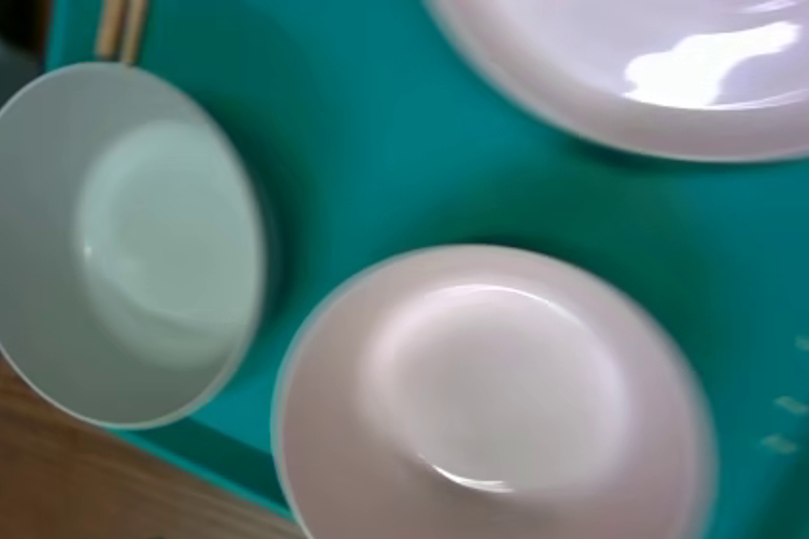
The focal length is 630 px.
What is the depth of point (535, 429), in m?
0.209
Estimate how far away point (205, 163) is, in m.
0.228
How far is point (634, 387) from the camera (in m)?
0.187
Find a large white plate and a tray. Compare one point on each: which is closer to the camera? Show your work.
Large white plate: pixel (489, 408), depth ≈ 21.3 cm
Tray: pixel (781, 259), depth ≈ 18.4 cm
Comparison: 18.4 < 21.3
Answer: tray
